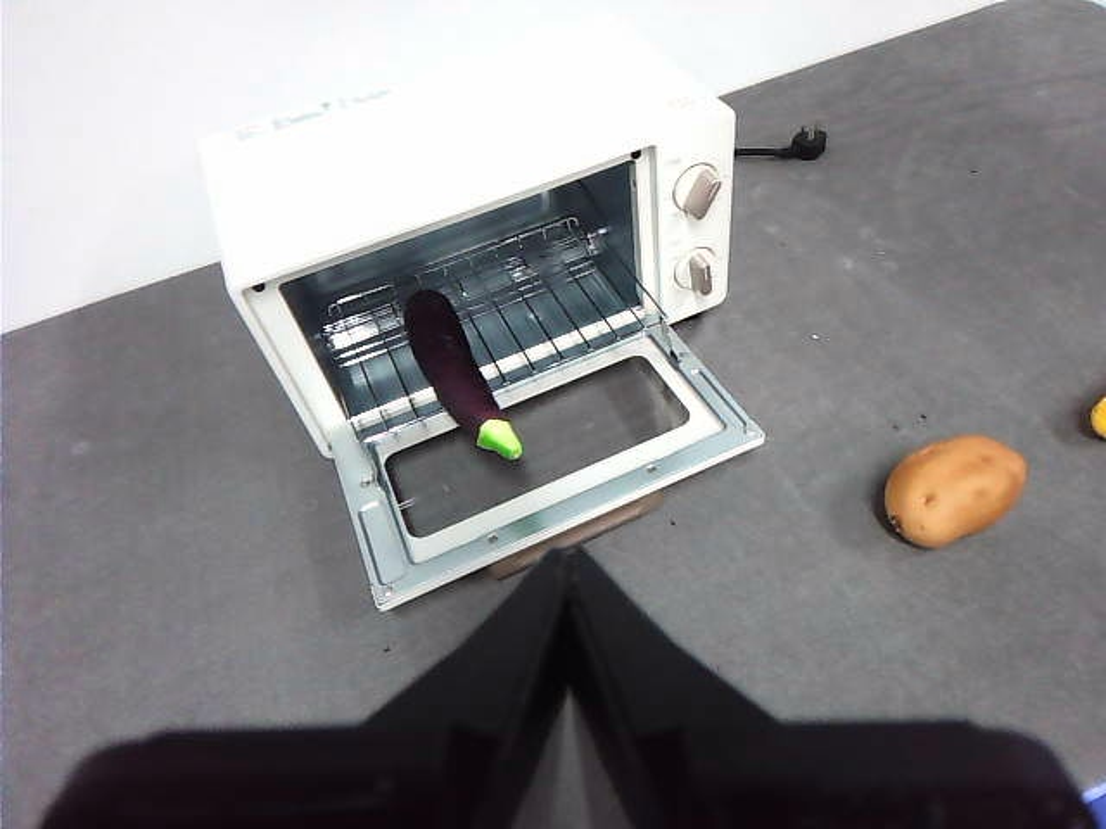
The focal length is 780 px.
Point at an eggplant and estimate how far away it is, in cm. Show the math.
Position in the image: (451, 370)
Opposite edges: (435, 391), (479, 369)
Apparent size = √((479 − 435)² + (391 − 369)²) = 49 px
Physical size ≈ 3.4 cm
Depth = focal length × physical size / apparent size = 780 × 3.4 / 49 = 54.1 cm
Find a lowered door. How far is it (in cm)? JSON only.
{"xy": [555, 455], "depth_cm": 62.7}
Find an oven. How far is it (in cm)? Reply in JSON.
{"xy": [465, 139], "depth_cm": 56.6}
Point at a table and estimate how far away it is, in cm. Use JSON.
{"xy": [156, 517], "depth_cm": 63.6}
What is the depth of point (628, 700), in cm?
8.2
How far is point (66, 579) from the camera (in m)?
0.606
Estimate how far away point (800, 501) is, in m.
0.570
